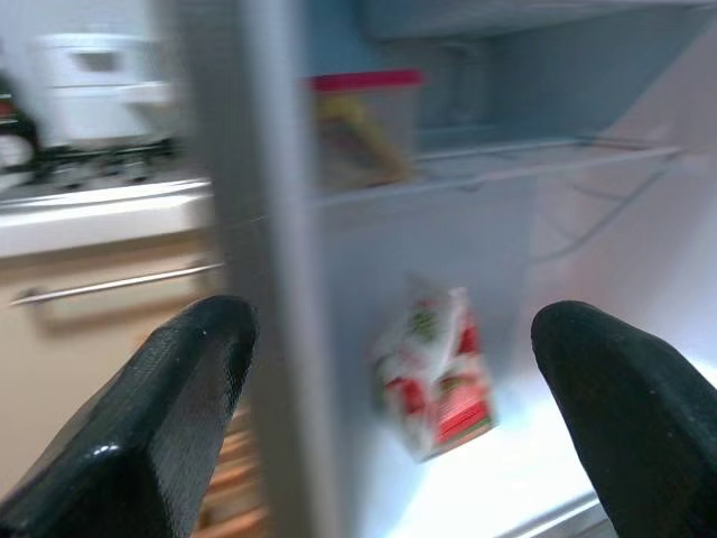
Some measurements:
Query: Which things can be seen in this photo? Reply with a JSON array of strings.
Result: ["two black gripper fingers", "red and white packet", "clear container with a red lid", "shelf", "white appliance", "countertop", "drawer with a metal handle"]
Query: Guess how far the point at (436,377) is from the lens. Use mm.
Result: 320
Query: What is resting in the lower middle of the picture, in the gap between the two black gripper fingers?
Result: It is a crumpled red and white packet with a bit of green on it.
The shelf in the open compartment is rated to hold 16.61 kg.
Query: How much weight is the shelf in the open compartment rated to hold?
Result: The shelf is rated to hold 16.61 kg.
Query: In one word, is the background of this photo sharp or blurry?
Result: Blurry
